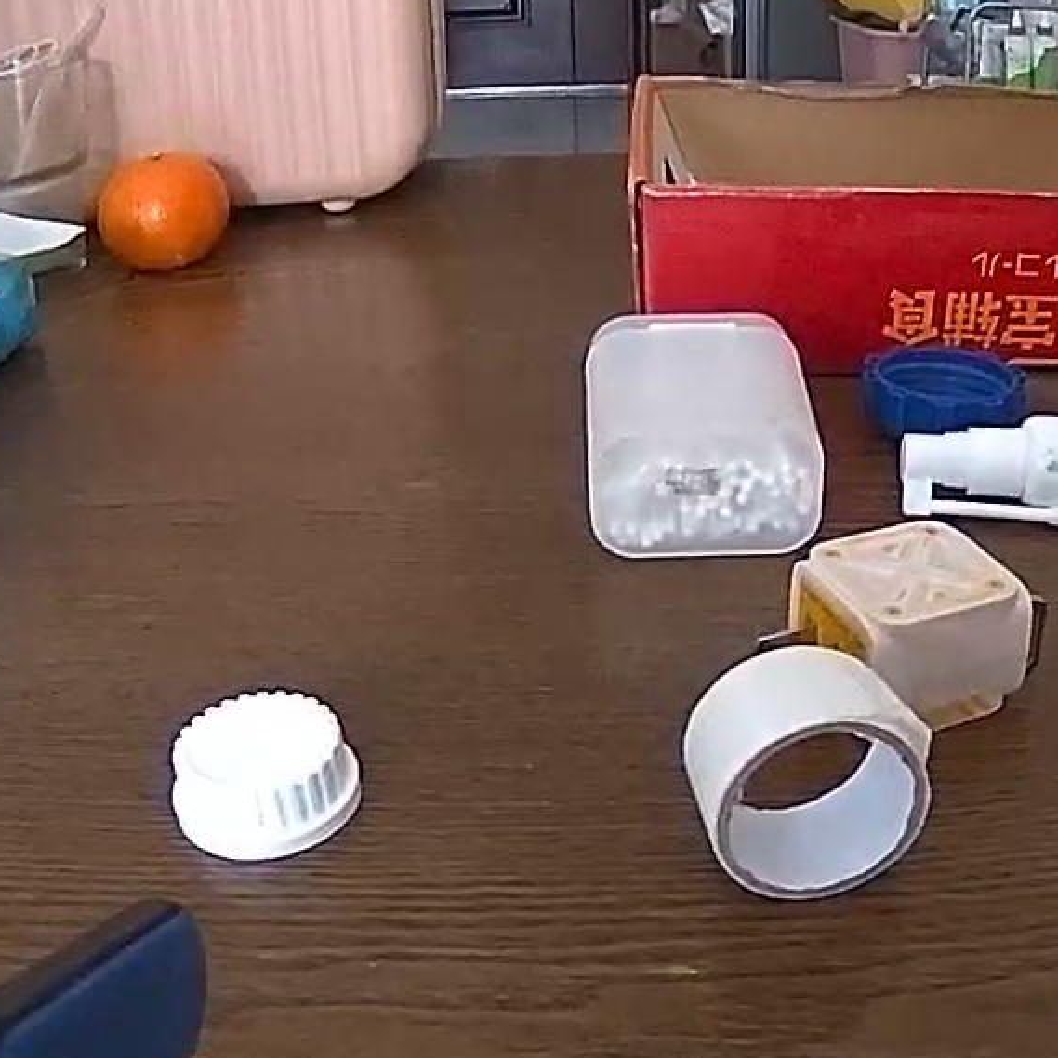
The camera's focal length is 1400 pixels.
Is the white cap at (x=261, y=770) too big across to fit between gripper fingers set to 0.7 inches? Answer yes or no.
Yes.
Does the white cap at (x=261, y=770) have to move left or right to be centred horizontally in the picture?
Right.
Is the white tape roll thinner than 3.6 inches in width? Answer yes or no.
Yes.
Could you check if the white cap at (x=261, y=770) is to the left or right of the white tape roll in this image?
Left.
